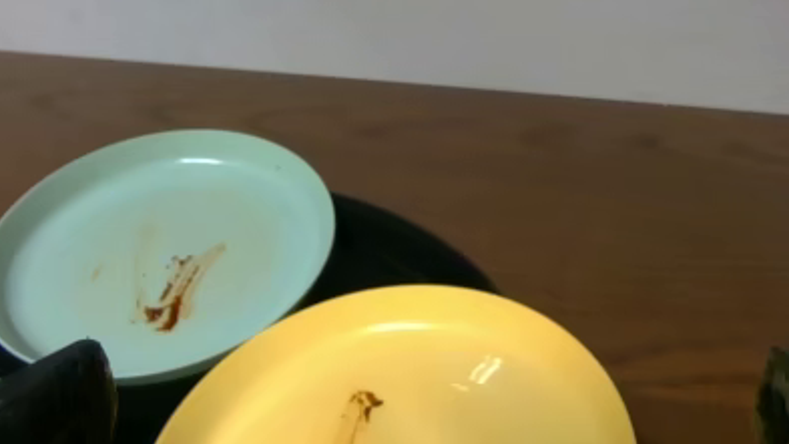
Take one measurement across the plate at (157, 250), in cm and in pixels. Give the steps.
Physical size: about 17.5 cm
Edge pixels: (9, 350), (298, 158)
Apparent size = sqrt((298 - 9)^2 + (350 - 158)^2) = 347 px
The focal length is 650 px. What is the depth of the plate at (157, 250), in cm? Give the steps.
Distance from the camera = focal length * physical size / apparent size = 650 * 17.5 / 347 = 32.8 cm
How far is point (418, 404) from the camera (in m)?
0.275
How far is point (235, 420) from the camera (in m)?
0.268
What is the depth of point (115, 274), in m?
0.342
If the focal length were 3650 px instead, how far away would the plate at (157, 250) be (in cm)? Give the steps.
Distance from the camera = focal length * physical size / apparent size = 3650 * 17.5 / 347 = 184.1 cm
